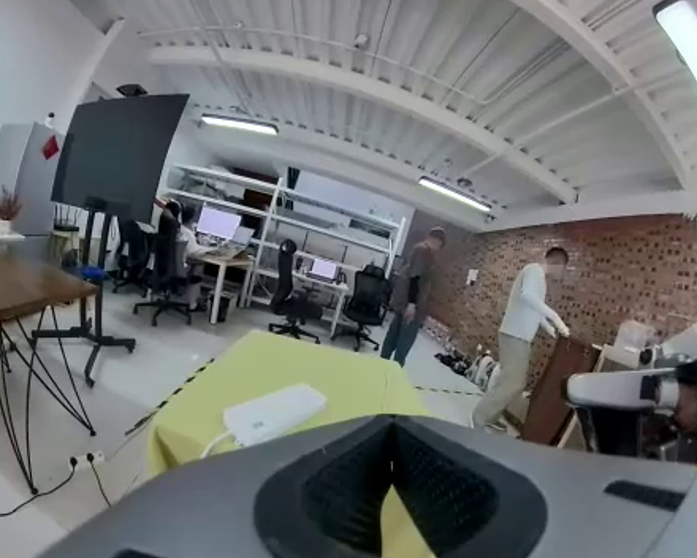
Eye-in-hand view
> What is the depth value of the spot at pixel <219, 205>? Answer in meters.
approximately 3.55 metres
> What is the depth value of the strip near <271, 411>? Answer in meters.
approximately 0.42 metres
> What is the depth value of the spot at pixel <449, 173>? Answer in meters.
approximately 3.53 metres
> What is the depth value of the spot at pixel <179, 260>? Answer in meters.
approximately 2.23 metres
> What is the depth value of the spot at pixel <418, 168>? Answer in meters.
approximately 3.70 metres
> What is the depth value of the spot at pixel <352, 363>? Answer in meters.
approximately 0.82 metres
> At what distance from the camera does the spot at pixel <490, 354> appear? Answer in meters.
approximately 3.07 metres
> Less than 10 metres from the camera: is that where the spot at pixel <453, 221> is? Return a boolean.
true
